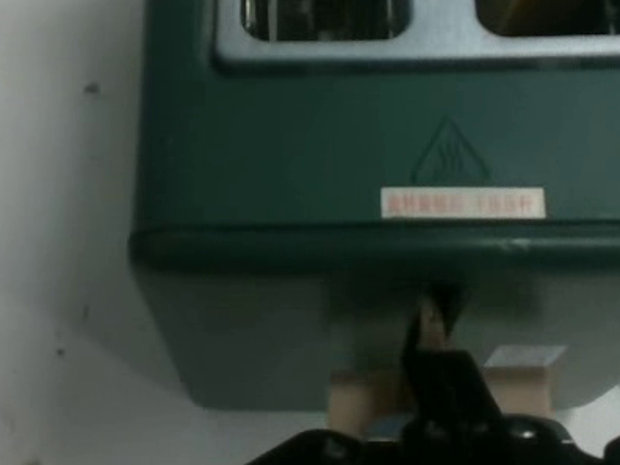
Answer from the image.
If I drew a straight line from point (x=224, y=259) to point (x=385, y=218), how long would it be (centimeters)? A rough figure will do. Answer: 3 centimeters.
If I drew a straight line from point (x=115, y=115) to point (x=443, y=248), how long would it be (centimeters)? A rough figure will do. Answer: 22 centimeters.
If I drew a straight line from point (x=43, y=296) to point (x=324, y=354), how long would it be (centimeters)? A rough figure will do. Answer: 14 centimeters.
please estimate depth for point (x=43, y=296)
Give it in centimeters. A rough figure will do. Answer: 34 centimeters.
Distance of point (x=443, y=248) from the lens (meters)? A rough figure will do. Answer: 0.18 meters.
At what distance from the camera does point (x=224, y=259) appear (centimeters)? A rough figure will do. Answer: 18 centimeters.
